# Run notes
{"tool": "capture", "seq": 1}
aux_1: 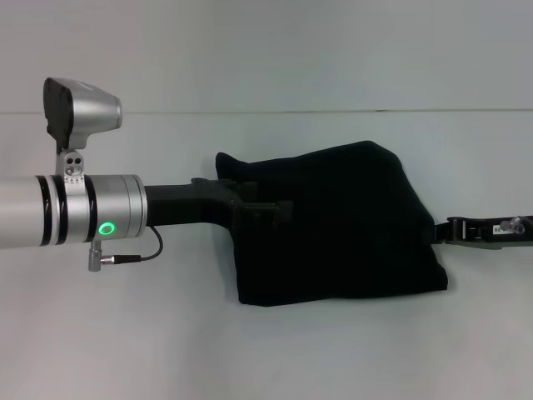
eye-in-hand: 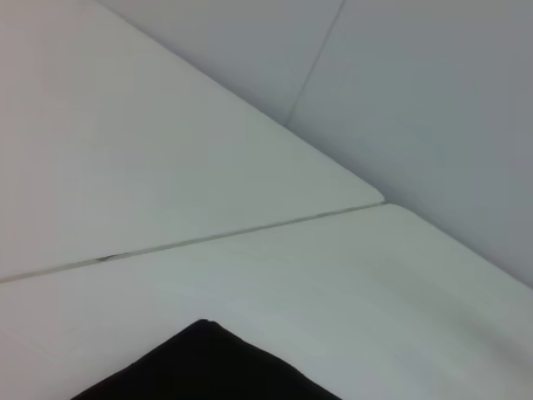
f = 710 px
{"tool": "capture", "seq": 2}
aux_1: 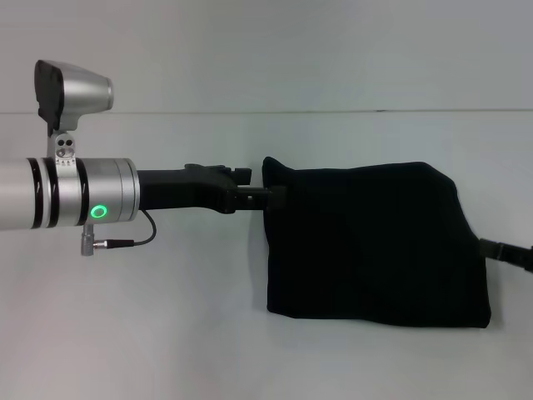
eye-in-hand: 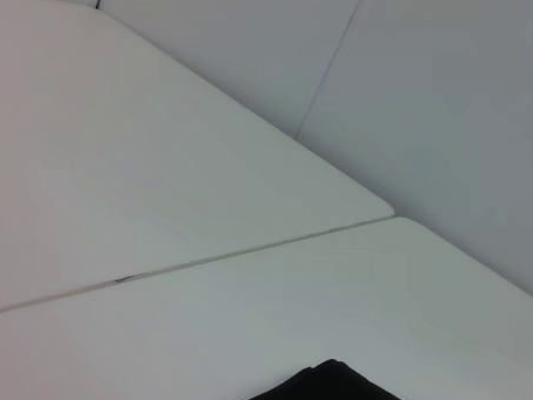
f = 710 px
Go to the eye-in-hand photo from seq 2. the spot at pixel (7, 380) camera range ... 358 millimeters
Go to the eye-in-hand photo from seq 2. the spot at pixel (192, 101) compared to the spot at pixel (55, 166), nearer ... the spot at pixel (55, 166)
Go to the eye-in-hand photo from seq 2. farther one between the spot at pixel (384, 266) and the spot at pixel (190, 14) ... the spot at pixel (190, 14)
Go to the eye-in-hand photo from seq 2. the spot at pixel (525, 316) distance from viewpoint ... 747 millimeters
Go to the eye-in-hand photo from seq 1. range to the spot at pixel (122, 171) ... 607 millimeters
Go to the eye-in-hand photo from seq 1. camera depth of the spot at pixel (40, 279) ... 424 millimeters
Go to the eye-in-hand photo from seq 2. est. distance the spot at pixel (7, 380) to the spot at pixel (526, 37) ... 670 millimeters
